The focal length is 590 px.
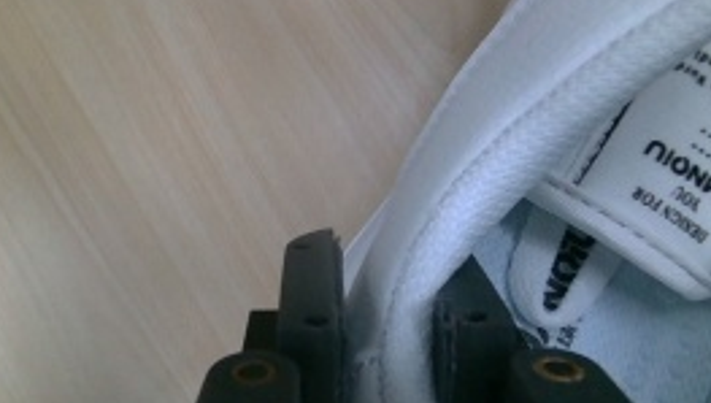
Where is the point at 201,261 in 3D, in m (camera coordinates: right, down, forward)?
(-0.058, 0.022, 0.216)

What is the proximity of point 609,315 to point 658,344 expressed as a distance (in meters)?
0.02

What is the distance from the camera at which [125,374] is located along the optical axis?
210 mm

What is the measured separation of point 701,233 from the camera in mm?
166

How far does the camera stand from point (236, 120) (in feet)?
0.73

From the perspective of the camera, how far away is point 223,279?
8.47 inches

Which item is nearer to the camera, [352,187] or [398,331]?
[398,331]

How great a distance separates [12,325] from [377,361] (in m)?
0.18

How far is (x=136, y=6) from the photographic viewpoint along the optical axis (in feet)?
0.74

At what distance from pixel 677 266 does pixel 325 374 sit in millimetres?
128

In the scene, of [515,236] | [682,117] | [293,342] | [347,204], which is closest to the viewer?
[293,342]

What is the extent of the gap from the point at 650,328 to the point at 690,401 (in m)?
0.03

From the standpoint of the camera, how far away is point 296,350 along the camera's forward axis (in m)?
0.08

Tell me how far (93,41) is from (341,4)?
3.78 inches

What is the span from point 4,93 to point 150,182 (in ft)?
0.22

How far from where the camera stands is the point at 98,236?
0.706 feet

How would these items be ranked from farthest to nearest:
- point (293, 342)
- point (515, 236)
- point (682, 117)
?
1. point (515, 236)
2. point (682, 117)
3. point (293, 342)

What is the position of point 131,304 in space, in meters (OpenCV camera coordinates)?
(-0.084, 0.038, 0.213)

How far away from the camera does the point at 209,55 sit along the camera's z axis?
0.735 feet

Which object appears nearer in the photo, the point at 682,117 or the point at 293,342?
the point at 293,342

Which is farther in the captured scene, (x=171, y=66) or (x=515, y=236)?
(x=171, y=66)

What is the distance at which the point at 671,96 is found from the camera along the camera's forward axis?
166 millimetres

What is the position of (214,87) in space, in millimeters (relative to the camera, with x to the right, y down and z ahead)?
(-53, -43, 223)
